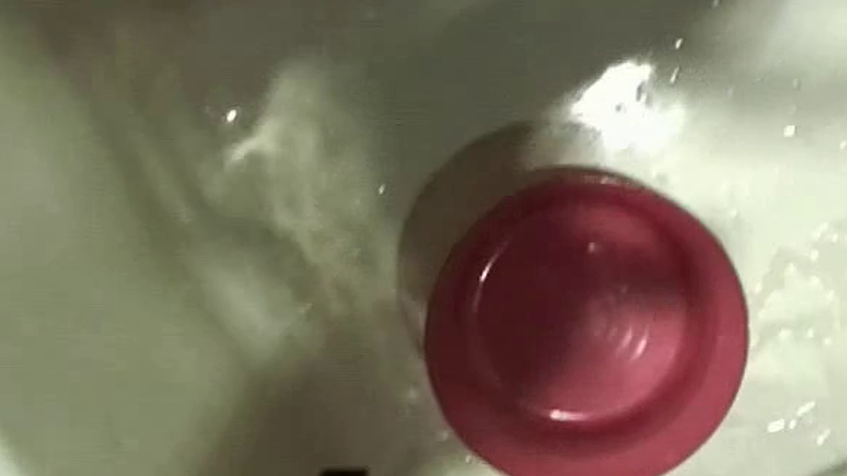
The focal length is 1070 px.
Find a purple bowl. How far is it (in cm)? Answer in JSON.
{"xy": [586, 327], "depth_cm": 42.0}
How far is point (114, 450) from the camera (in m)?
0.331
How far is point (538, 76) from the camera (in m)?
0.419
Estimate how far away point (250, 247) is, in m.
0.432
